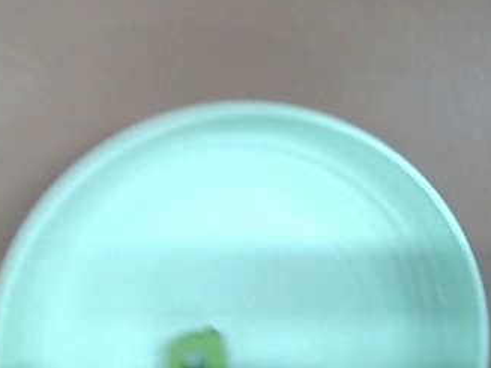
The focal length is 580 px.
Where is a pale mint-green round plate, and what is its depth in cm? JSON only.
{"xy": [266, 224], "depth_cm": 24.5}
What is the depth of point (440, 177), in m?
0.25
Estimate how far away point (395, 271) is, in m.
0.25
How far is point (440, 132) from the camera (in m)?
0.25
